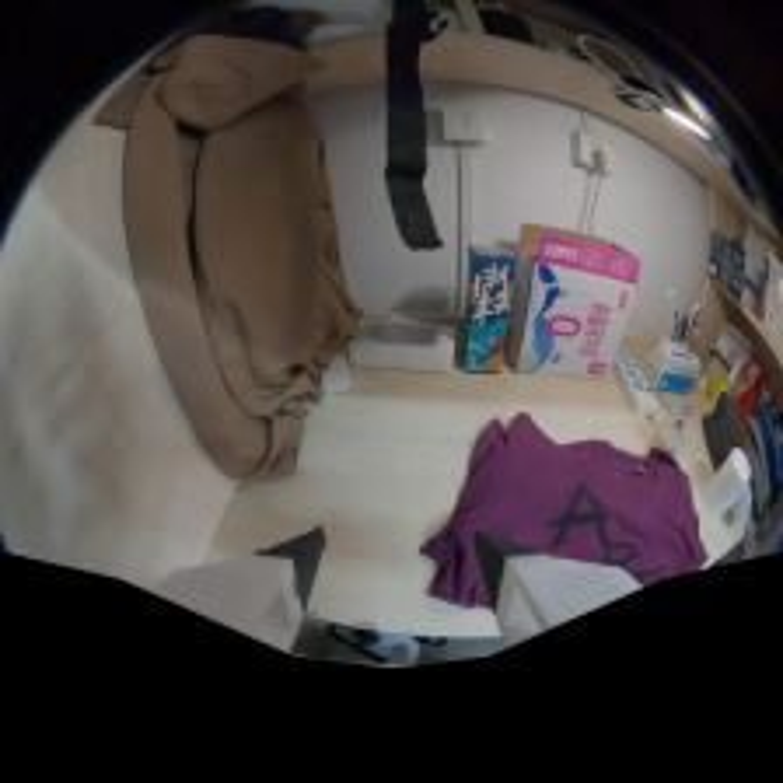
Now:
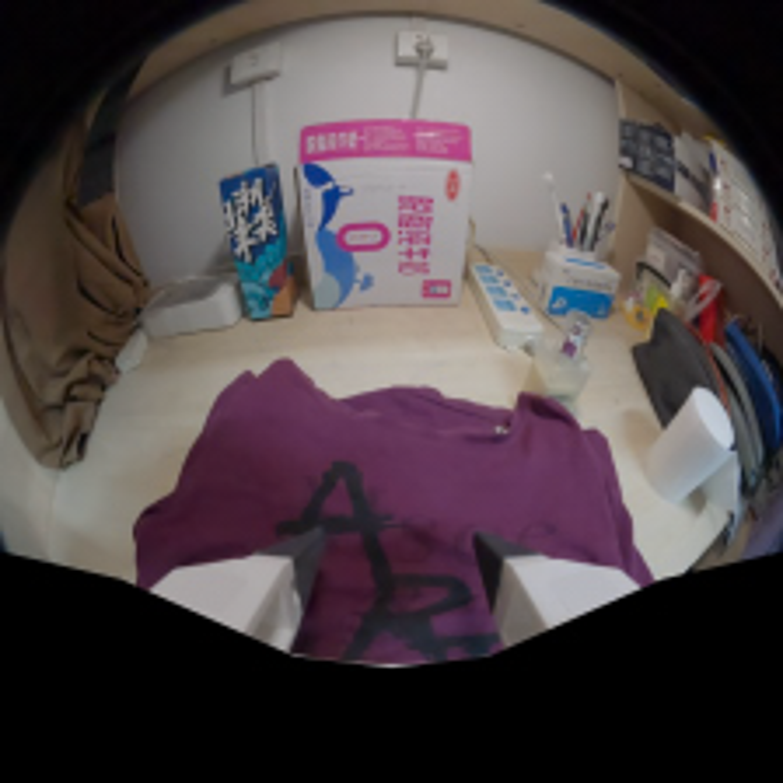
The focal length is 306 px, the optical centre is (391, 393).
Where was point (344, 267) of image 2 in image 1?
[546, 344]
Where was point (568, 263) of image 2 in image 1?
[674, 357]
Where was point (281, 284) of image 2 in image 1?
[499, 349]
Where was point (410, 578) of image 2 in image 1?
[616, 544]
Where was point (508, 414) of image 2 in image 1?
[644, 459]
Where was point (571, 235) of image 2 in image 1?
[676, 333]
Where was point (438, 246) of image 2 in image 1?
[606, 340]
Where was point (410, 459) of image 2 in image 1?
[609, 483]
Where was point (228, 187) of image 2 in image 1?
[481, 263]
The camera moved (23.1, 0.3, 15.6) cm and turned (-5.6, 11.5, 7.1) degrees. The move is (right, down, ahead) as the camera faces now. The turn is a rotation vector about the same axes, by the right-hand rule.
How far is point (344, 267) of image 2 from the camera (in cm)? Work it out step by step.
In image 1: (546, 344)
Lens distortion: too large to triangulate
Depth ~ 39.3 cm
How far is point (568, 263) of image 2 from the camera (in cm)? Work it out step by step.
In image 1: (674, 357)
Lens distortion: too large to triangulate
Depth ~ 38.1 cm
